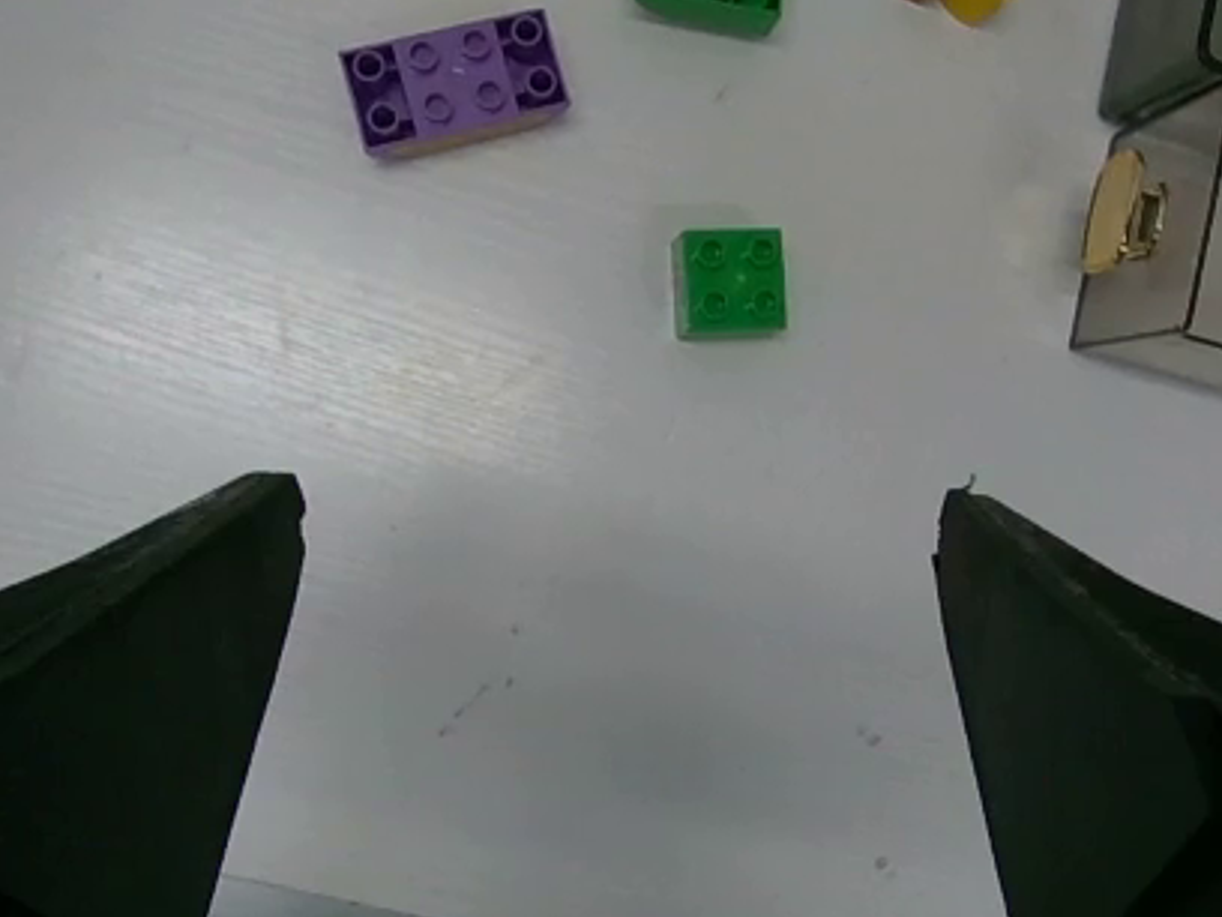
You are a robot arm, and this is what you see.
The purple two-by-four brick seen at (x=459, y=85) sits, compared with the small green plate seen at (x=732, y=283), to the left in the photo.
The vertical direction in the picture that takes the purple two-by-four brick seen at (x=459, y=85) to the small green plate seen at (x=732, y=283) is down.
